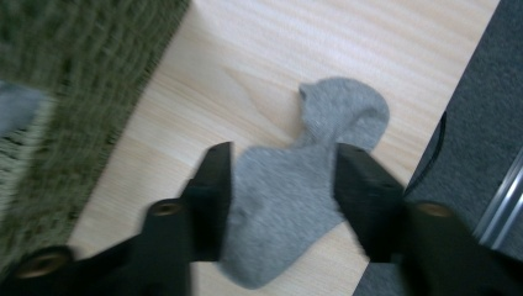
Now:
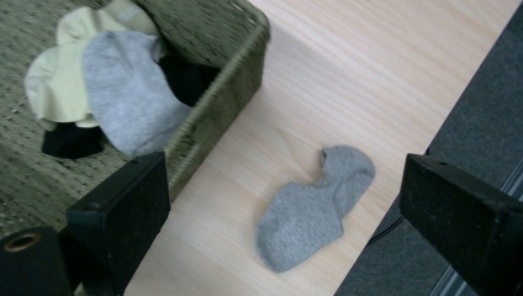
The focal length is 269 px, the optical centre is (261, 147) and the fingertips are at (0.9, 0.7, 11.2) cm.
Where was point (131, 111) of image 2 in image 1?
out of view
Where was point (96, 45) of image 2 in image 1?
out of view
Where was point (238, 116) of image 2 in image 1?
[163, 58]
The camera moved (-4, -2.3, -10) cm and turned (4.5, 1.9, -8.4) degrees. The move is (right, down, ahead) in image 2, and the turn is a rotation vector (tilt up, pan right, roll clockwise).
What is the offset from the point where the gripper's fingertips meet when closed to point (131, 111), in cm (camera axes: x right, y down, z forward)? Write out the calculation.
In image 1: out of view, so can't triangulate
Depth ~ 21.9 cm
Right of the camera = (x - centre x) * depth / focal length = (131 - 261) * 21.9 / 269 = -10.6 cm
Down from the camera = (y - centre y) * depth / focal length = (111 - 147) * 21.9 / 269 = -2.9 cm
From the fingertips = (right, down, depth) - fingertips = (-10.6, -2.9, 21.9) - (0.9, 0.7, 11.2) = (-11.5, -3.6, 10.7) cm
Is that point where the fingertips would close? no
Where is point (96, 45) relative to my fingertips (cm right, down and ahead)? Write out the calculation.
In image 1: out of view, so can't triangulate
Depth ~ 23.2 cm
Right of the camera ~ -14.3 cm
Down from the camera ~ -9.0 cm
From the fingertips = (right, down, depth) - fingertips = (-14.3, -9.0, 23.2) - (0.9, 0.7, 11.2) = (-15.2, -9.7, 12.0) cm
Is that point where the fingertips would close? no
